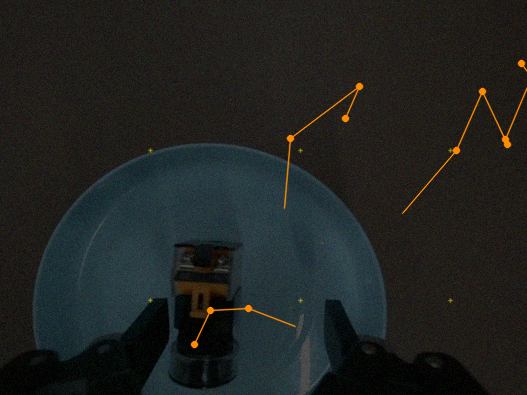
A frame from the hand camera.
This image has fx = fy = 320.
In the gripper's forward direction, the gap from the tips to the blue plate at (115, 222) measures 1.5 cm.
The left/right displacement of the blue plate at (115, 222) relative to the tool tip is 7.3 cm left.
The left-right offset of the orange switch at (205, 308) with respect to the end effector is 1.8 cm left.
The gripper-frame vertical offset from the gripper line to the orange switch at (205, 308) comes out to 1.2 cm up.
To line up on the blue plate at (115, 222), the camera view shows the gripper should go up.
